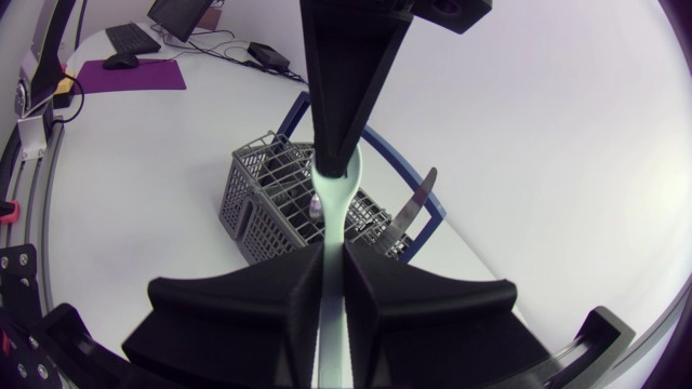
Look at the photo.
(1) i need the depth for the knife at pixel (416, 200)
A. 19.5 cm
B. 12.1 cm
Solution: A
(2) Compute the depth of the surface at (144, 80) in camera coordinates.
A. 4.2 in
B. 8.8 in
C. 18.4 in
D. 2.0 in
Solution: C
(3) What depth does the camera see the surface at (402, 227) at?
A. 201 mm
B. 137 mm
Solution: A
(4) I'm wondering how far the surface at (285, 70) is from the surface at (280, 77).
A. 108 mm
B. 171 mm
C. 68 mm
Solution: C
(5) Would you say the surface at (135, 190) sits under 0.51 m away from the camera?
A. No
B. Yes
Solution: B
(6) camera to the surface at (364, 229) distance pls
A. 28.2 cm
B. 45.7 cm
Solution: A
